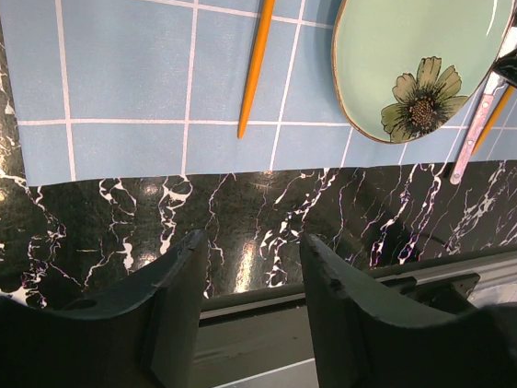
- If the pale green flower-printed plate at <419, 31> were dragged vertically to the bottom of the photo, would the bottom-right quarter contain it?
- yes
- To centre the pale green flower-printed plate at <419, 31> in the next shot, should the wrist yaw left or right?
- right
